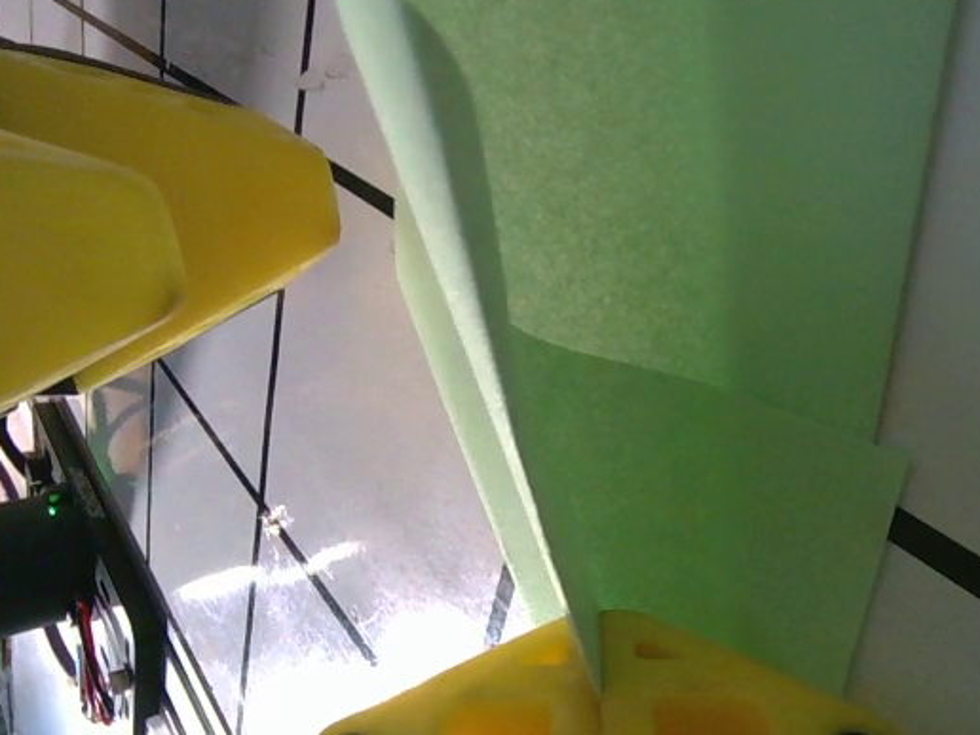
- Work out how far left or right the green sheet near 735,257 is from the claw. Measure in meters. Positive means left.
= -0.016
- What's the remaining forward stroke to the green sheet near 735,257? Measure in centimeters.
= 1.8
